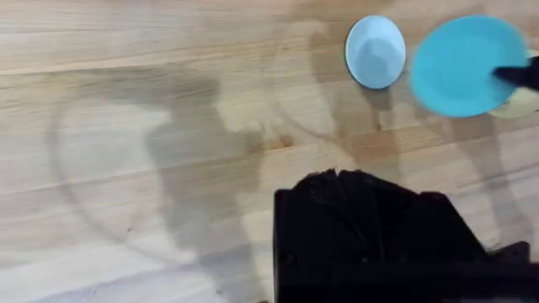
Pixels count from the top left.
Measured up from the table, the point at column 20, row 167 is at 0.000 m.
